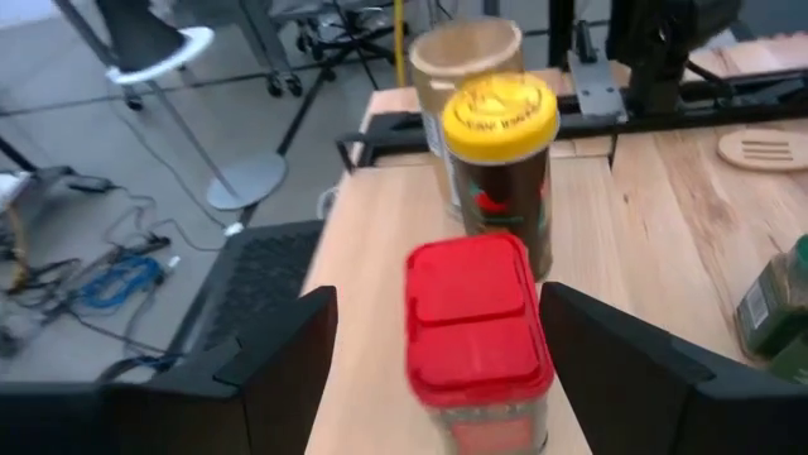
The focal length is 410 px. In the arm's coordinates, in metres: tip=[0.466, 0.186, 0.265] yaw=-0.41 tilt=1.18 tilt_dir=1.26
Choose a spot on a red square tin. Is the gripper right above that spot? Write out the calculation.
Red square tin: at (477, 331)
Spot straight below the gripper: (464, 364)
Gap right in the picture ≈ 0.006 m
Gap up in the picture ≈ 0.011 m
Picture right, in the arm's axes = (cos(yaw), sin(yaw)) = (cos(-0.41), sin(-0.41)) = (0.917, -0.399)
Picture up, in the arm's axes = (-sin(yaw), cos(yaw)) = (0.399, 0.917)
Move = gap right * picture right + gap up * picture up = 0.006 * (0.917, -0.399) + 0.011 * (0.399, 0.917) = (0.010, 0.008) m
Target = tip + move = (0.466, 0.186) + (0.010, 0.008) = (0.476, 0.194) m
Distance to move = sqrt(0.010^2 + 0.008^2) = 0.013 m
Lined up (within 0.02 m)? 0.013 < 0.02, so yes
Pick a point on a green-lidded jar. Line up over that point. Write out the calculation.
Green-lidded jar: at (777, 310)
Spot straight below the gripper: (464, 364)
Gap right in the picture ≈ 0.200 m
Gap up in the picture ≈ 0.097 m
Picture right, in the arm's axes = (cos(yaw), sin(yaw)) = (cos(-0.41), sin(-0.41)) = (0.917, -0.399)
Picture up, in the arm's axes = (-sin(yaw), cos(yaw)) = (0.399, 0.917)
Move = gap right * picture right + gap up * picture up = 0.200 * (0.917, -0.399) + 0.097 * (0.399, 0.917) = (0.222, 0.009) m
Target = tip + move = (0.466, 0.186) + (0.222, 0.009) = (0.688, 0.195) m
Distance to move = sqrt(0.222^2 + 0.009^2) = 0.222 m
Lined up to begin with (within 0.02 m)? 0.222 >= 0.02, so no
